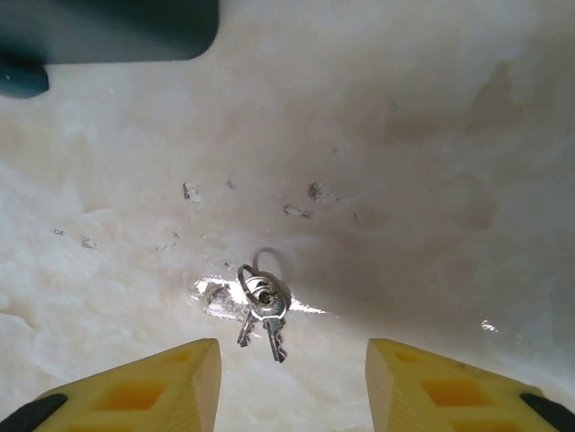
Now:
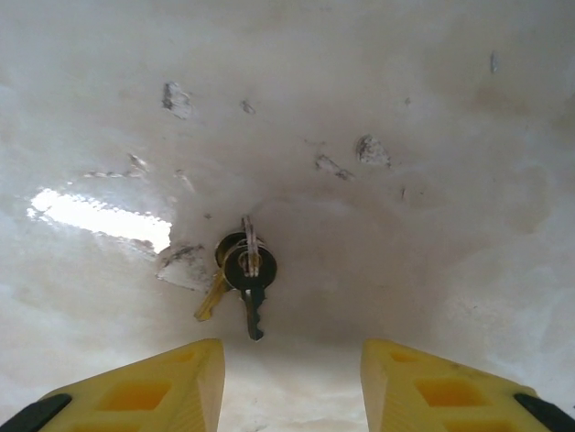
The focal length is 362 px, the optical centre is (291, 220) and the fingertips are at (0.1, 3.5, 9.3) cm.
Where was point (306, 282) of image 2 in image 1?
[306, 304]
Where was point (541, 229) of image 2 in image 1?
[497, 222]
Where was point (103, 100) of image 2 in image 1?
[153, 203]
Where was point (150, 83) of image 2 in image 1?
[175, 186]
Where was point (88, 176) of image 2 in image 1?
[155, 251]
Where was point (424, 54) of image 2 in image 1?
[335, 115]
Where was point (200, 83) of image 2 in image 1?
[201, 178]
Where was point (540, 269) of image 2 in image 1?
[514, 260]
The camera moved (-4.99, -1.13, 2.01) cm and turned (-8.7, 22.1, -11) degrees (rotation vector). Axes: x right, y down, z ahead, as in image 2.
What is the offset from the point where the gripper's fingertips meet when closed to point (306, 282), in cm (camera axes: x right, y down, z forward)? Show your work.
Match in image 1: (306, 304)
Lens distortion: small
With the camera's turn undone = (306, 304) rotated by (8.7, -22.1, 11) degrees = (151, 238)
Shift in x = 151 - 306 = -155 px
Pixels from centre = 151 - 291 = -140 px
Depth = (focal length * move right - pixels from centre * move ahead) / shift = (362 * (-4.99) - (-140) * 2.01) / (-155) = (-1806.38 - (-281.4)) / (-155) = -1524.98 / (-155) = 9.8 cm
Right of the camera = (x - centre x) * depth / focal length = (306 - 291) * 9.8 / 362 = 0.4 cm
Down from the camera = (y - centre y) * depth / focal length = (282 - 220) * 9.8 / 362 = 1.7 cm
Offset = (right, down, depth) - fingertips = (0.4, 1.7, 9.8) - (0.1, 3.5, 9.3) = (0.3, -1.8, 0.5) cm
Between the fingers? maybe
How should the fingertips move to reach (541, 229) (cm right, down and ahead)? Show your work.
Match in image 1: (497, 222)
Lens distortion: small
With the camera's turn undone = (497, 222) rotated by (8.7, -22.1, 11) degrees = (341, 192)
Shift in x = 341 - 541 = -200 px
Pixels from centre = 341 - 291 = 50 px
Depth = (focal length * move right - pixels from centre * move ahead) / shift = (362 * (-4.99) - 50 * 2.01) / (-200) = (-1806.38 - 100.5) / (-200) = -1906.88 / (-200) = 9.5 cm
Right of the camera = (x - centre x) * depth / focal length = (541 - 291) * 9.5 / 362 = 6.6 cm
Down from the camera = (y - centre y) * depth / focal length = (229 - 220) * 9.5 / 362 = 0.2 cm
Offset = (right, down, depth) - fingertips = (6.6, 0.2, 9.5) - (0.1, 3.5, 9.3) = (6.5, -3.3, 0.2) cm
Between the fingers? no
